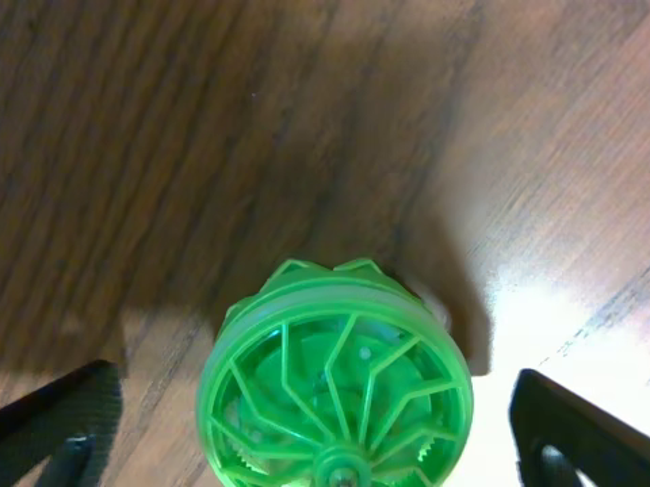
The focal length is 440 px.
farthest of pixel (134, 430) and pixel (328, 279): pixel (134, 430)
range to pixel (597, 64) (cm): 8.7
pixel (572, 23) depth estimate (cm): 8.4
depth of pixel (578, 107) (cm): 8.9
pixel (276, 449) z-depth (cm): 7.4
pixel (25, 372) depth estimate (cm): 10.0
